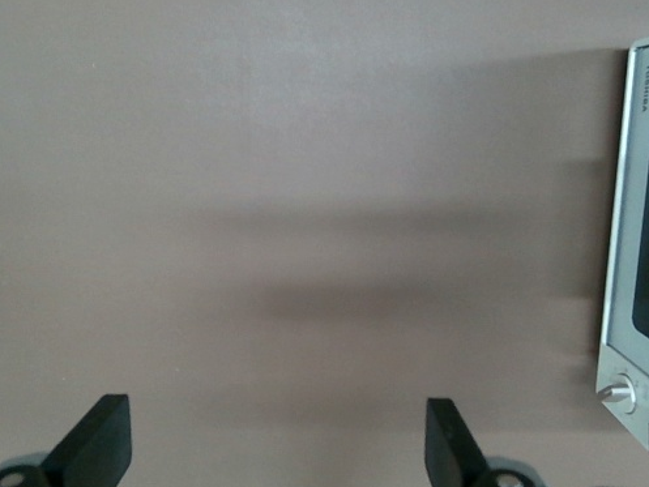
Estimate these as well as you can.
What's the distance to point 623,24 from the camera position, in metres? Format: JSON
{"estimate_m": 0.484}
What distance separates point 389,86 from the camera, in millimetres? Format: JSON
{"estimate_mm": 501}
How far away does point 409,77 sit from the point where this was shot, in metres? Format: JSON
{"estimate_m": 0.499}
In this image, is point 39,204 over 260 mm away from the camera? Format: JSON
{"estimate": true}
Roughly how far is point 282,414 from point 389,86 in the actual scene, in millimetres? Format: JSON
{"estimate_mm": 382}
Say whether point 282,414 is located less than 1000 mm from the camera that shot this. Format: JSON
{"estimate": true}
